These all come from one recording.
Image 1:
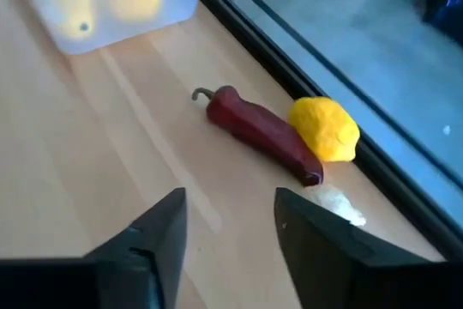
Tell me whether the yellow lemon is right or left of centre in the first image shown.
right
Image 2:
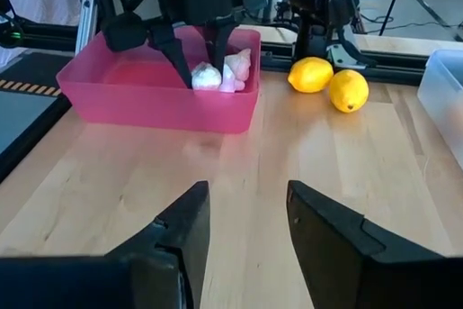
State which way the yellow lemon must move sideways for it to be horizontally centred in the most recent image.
left
